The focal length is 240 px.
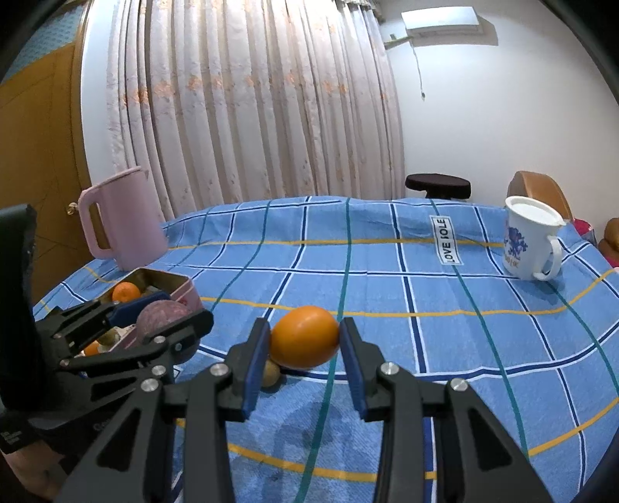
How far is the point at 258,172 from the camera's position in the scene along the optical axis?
4.194ft

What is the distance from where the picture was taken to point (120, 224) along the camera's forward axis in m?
0.390

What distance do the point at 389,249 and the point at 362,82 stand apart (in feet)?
6.663

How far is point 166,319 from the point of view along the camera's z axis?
136 millimetres

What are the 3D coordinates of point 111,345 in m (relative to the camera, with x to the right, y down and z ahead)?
(-0.202, 0.085, 0.178)

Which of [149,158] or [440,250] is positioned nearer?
[440,250]

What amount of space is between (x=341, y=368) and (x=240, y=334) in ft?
0.357

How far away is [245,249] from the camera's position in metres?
0.411

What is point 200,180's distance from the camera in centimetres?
106.2

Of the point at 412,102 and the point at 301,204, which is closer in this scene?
the point at 301,204

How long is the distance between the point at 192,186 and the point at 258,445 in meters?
1.158

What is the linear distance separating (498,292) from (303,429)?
0.865 feet

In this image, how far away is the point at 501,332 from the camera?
164 mm

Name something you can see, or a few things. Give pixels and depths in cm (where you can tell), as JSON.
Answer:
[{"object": "small brown fruit", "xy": [270, 373]}, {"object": "purple fruit", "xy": [162, 313], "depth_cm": 13.8}, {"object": "tin", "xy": [185, 291], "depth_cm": 24.6}]

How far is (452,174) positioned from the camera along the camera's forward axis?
1.951 metres

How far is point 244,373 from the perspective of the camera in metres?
0.075

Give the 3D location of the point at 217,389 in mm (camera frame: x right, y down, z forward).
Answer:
(-28, 41, 67)

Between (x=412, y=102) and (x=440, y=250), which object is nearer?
(x=440, y=250)
